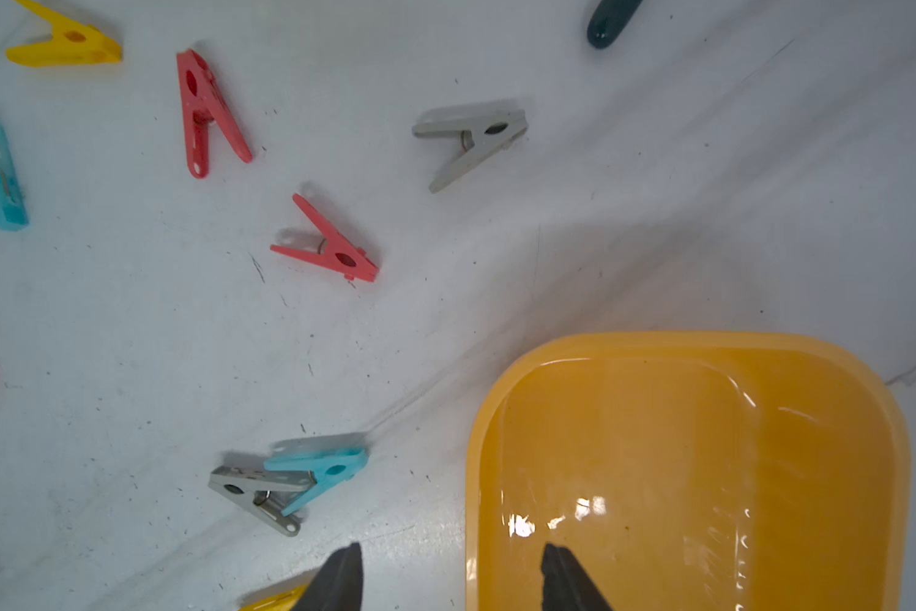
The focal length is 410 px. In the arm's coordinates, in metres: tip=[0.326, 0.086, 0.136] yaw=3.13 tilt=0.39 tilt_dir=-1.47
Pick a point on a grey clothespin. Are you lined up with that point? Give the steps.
Grey clothespin: pixel (489, 130)
Going straight down, the gripper lands at: (466, 416)
Offset right in the picture ≈ 0.010 m
Offset up in the picture ≈ 0.138 m
Picture right, in the arm's axes = (cos(yaw), sin(yaw)) = (cos(3.13), sin(3.13)) = (-1.000, 0.012)
Picture up, in the arm's axes = (-sin(yaw), cos(yaw)) = (-0.012, -1.000)
Move = offset right × picture right + offset up × picture up = 0.010 × (-1.000, 0.012) + 0.138 × (-0.012, -1.000) = (-0.012, -0.138) m
Target = tip + move = (0.326, 0.086) + (-0.012, -0.138) = (0.314, -0.052) m
Distance to move = √((-0.012)² + (-0.138)²) = 0.139 m
Lined up (within 0.02 m)? 0.139 ≥ 0.02, so no
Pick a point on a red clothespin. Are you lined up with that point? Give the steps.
Red clothespin: pixel (204, 107)
Going straight down, the gripper lands at: (466, 416)
Offset right in the picture ≈ -0.133 m
Offset up in the picture ≈ 0.146 m
Picture right, in the arm's axes = (cos(yaw), sin(yaw)) = (cos(3.13), sin(3.13)) = (-1.000, 0.012)
Picture up, in the arm's axes = (-sin(yaw), cos(yaw)) = (-0.012, -1.000)
Move = offset right × picture right + offset up × picture up = -0.133 × (-1.000, 0.012) + 0.146 × (-0.012, -1.000) = (0.131, -0.148) m
Target = tip + move = (0.326, 0.086) + (0.131, -0.148) = (0.457, -0.062) m
Distance to move = √(0.131² + (-0.148)²) = 0.198 m
Lined up (within 0.02 m)? 0.198 ≥ 0.02, so no
